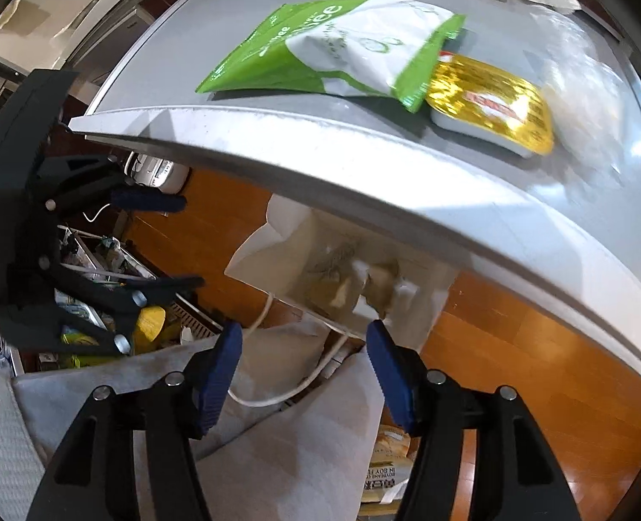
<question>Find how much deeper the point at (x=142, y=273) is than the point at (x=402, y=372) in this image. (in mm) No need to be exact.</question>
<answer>807 mm</answer>
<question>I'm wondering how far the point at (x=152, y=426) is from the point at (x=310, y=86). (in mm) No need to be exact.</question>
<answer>128 mm</answer>
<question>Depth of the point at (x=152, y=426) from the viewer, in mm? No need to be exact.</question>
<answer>47 mm</answer>
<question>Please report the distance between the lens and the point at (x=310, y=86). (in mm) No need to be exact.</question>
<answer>90 mm</answer>
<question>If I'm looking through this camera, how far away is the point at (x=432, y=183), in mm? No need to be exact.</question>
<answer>67 mm</answer>
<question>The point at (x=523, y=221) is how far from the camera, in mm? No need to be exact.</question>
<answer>58 mm</answer>
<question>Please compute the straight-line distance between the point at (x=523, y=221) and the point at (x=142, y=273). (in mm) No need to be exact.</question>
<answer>1144 mm</answer>
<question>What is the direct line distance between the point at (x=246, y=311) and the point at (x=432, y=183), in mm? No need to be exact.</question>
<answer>883 mm</answer>
